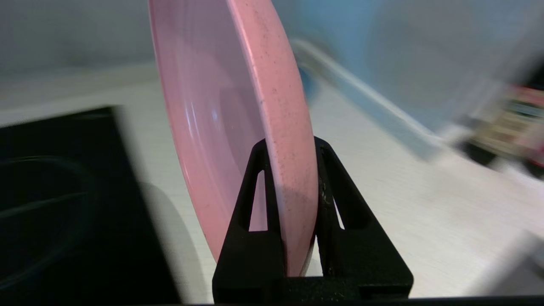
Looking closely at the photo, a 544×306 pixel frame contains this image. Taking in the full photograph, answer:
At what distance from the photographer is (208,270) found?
32.6cm

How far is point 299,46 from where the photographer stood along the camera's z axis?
0.736 metres
